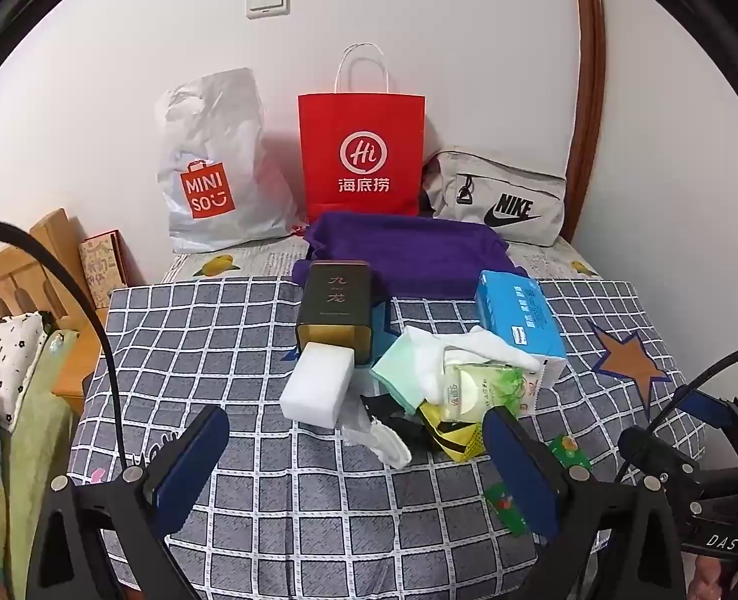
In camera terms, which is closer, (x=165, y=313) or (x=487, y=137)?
(x=165, y=313)

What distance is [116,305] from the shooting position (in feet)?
1.216

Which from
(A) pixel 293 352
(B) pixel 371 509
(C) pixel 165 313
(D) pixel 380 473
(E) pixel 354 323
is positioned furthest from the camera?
(C) pixel 165 313

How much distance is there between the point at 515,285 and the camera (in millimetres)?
374

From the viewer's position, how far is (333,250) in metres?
0.522

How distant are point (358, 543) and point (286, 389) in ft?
0.493

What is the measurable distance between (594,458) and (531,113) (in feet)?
2.522

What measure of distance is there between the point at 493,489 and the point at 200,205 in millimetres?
571

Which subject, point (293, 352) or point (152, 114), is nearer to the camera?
point (293, 352)

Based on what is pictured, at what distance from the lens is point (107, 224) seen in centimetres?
60.1

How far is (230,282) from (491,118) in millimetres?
680

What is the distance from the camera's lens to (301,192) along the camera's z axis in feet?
2.057

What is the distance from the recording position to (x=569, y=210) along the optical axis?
737mm

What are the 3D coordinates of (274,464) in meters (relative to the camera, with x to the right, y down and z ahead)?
(-0.085, 0.149, 0.239)

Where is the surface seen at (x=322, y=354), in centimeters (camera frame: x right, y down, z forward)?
(-4.6, 5.4, 29.7)

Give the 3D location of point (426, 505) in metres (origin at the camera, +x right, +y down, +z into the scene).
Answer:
(0.052, 0.174, 0.216)

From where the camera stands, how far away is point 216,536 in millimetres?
178

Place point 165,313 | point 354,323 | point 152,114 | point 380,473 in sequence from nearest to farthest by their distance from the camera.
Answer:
point 380,473
point 354,323
point 165,313
point 152,114

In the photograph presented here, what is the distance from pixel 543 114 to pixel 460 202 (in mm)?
405

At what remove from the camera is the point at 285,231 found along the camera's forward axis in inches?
21.95

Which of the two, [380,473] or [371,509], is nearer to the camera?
[371,509]

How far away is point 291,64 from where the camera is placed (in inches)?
19.22

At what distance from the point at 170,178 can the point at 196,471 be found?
52.9 cm
